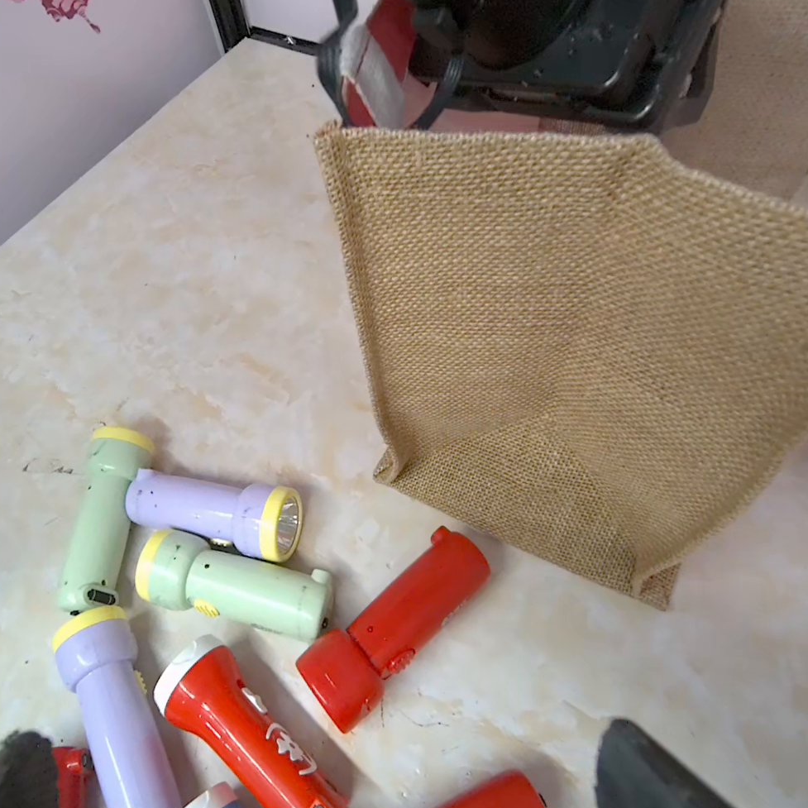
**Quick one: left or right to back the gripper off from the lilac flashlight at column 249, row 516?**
right

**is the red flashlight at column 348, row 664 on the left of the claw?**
no

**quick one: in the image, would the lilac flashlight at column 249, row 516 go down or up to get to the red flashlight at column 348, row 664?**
down

